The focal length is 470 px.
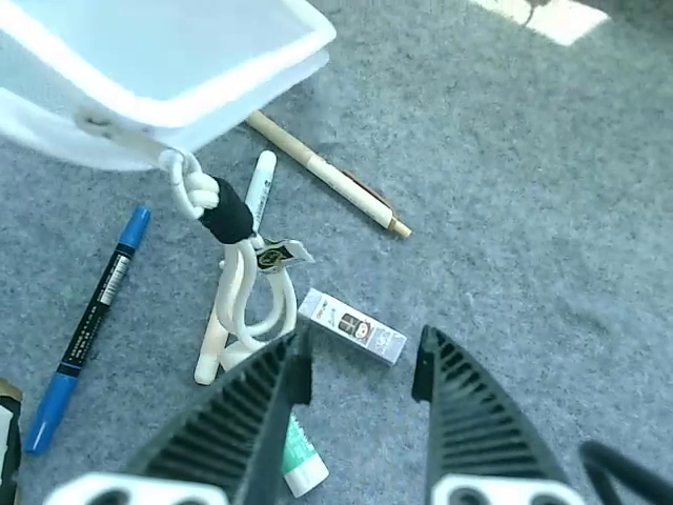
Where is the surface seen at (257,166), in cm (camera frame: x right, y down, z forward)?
(-5.7, -5.4, 29.6)

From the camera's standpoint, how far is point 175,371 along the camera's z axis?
261mm

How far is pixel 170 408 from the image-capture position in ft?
0.84

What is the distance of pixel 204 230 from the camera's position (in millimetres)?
288

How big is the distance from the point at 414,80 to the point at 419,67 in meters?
0.01

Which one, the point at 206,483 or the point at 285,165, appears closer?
the point at 206,483

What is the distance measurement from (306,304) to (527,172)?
16.8 centimetres

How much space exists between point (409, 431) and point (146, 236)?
0.622 feet

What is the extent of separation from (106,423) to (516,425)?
23.4 cm

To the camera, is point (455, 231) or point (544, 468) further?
point (455, 231)

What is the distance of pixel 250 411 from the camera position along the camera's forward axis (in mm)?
95

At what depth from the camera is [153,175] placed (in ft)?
0.98

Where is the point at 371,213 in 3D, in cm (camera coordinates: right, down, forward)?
(1.4, -2.4, 28.8)

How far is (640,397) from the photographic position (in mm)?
263

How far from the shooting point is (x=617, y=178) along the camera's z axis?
1.014 ft

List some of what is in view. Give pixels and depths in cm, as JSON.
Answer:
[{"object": "small box", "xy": [352, 325], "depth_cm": 25.7}]

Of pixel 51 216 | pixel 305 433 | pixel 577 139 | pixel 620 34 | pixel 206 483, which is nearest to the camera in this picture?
pixel 206 483

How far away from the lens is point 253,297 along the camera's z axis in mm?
276
